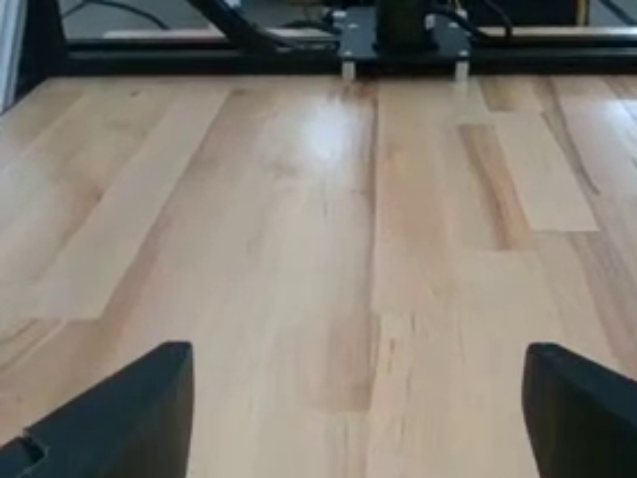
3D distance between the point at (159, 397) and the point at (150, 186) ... 17.3 inches
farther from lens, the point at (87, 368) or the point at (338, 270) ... the point at (338, 270)
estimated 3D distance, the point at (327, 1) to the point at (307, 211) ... 28.4 inches
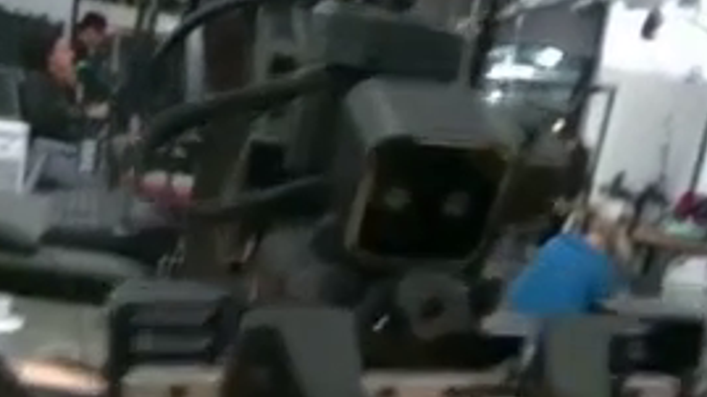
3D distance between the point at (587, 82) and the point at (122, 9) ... 113.1 inches
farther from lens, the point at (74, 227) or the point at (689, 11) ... the point at (689, 11)
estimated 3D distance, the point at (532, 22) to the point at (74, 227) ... 184.8 inches
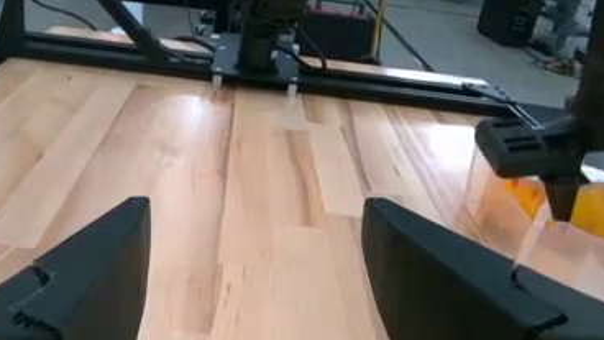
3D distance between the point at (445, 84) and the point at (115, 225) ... 32.8 inches
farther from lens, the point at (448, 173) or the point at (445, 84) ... the point at (445, 84)
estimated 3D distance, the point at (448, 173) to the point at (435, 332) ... 22.2 inches
